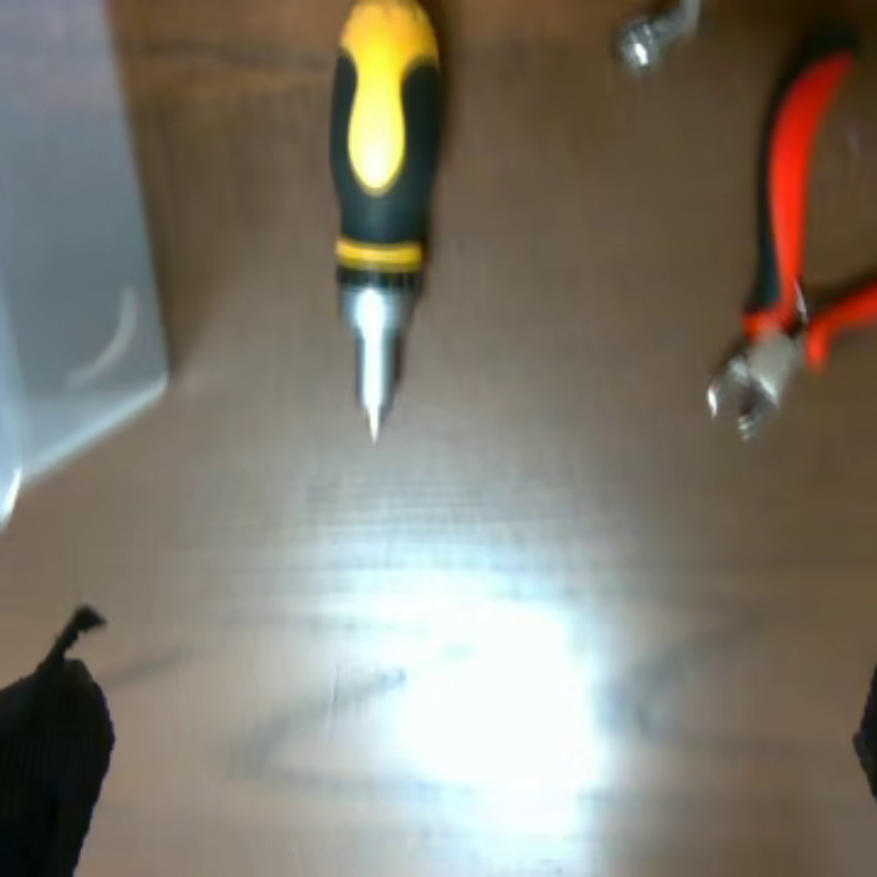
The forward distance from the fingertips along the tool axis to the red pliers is 148 mm.
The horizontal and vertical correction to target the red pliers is 89 mm right and 2 mm up.
